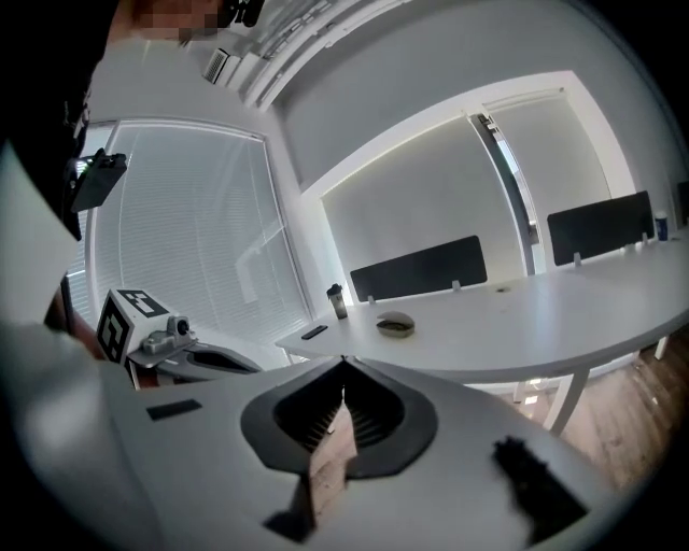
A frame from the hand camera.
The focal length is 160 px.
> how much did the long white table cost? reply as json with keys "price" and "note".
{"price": null, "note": "can't tell what the table cost from a photo"}
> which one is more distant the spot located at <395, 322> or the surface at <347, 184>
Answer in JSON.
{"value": "surface at <347, 184>"}
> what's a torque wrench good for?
it lets you tighten a bolt or nut to a specific torque so it's not too loose or too tight.
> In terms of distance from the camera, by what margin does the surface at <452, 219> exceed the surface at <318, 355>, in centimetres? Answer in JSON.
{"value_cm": 24.6}
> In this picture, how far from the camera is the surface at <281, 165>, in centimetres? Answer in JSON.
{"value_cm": 120.5}
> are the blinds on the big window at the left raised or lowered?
they're lowered, covering the window.
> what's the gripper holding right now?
it doesn't look like it's holding anything.
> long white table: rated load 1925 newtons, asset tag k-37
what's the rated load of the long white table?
the table's rated load is 1925 newtons.
